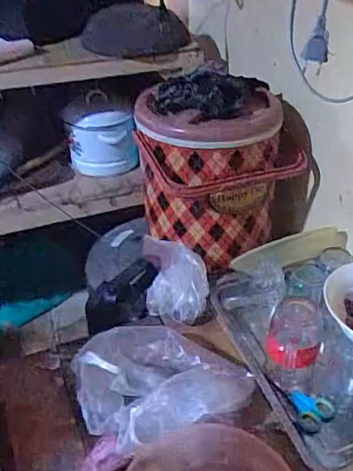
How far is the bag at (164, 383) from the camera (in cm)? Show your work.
Edge pixels: (75, 388), (255, 388)
Real size ≈ 25.1 cm
Size in pixels = 255 − 75 = 180 px
Focal length ≈ 520 px
Depth = focal length × real size ÷ size in pixels = 520 × 25.1 ÷ 180 = 72.5 cm
